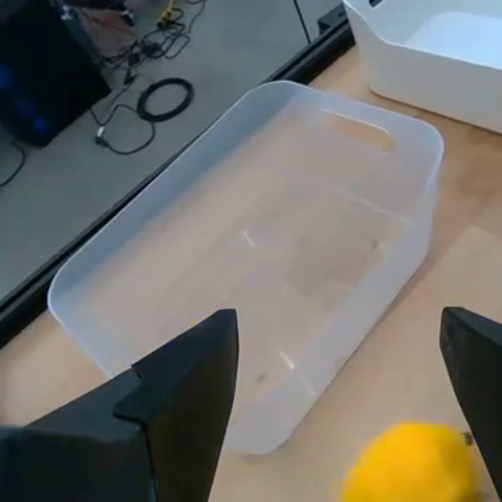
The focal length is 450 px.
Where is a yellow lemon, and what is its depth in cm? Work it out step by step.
Pixel: (413, 467)
Opposite edges: (357, 462), (473, 462)
Size in pixels = 473 − 357 = 116 px
Real size ≈ 4.7 cm
Depth = focal length × real size / size in pixels = 450 × 4.7 / 116 = 18.2 cm
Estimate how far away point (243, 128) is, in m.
0.299
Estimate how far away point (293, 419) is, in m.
0.236
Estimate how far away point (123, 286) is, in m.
0.335
